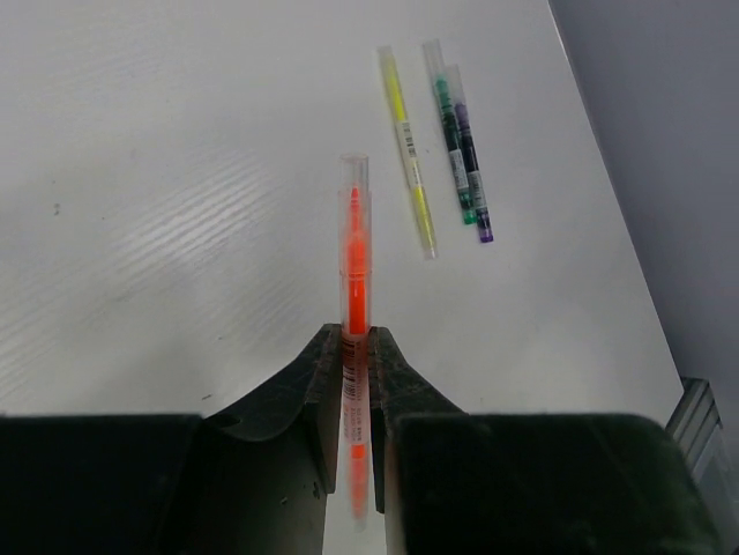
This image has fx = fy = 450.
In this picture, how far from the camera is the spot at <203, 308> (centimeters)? 24.5
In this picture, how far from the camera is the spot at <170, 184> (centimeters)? 23.7
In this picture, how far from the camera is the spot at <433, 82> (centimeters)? 34.3
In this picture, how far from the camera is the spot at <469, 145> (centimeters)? 35.7
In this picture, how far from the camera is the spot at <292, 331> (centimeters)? 27.4
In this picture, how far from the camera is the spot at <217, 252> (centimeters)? 25.0
